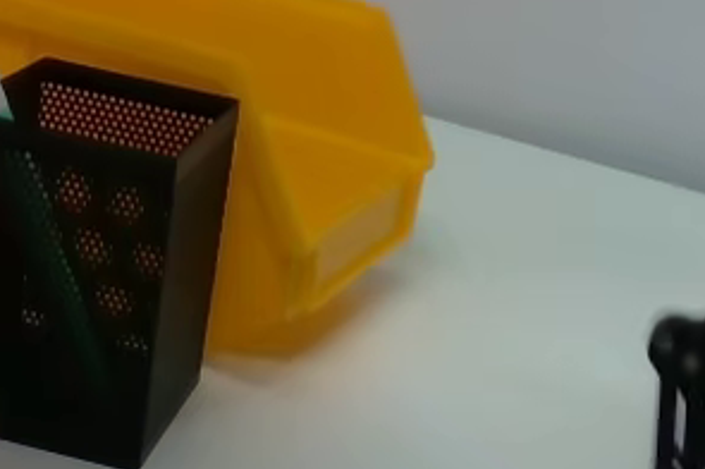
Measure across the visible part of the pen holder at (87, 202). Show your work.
Real size ≈ 12.9 cm
Edge pixels: (46, 448), (102, 71)
Apparent size = √((102 - 46)² + (448 - 71)²) = 381 px
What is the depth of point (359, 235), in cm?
57.8
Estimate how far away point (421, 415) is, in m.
0.54
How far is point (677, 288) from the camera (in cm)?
71.2
